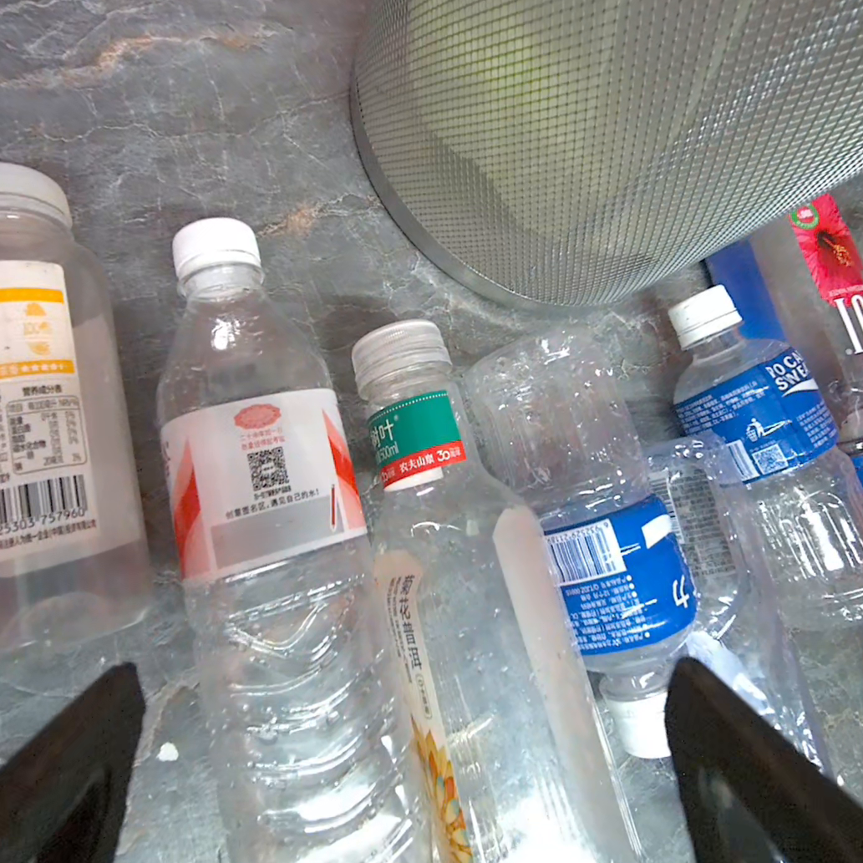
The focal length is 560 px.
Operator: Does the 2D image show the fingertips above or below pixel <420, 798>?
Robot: Above.
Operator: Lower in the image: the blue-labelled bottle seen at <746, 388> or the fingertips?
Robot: The fingertips.
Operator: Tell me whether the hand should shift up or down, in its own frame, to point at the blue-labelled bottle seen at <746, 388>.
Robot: Down.
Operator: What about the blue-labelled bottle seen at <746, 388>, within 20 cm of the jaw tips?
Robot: No.
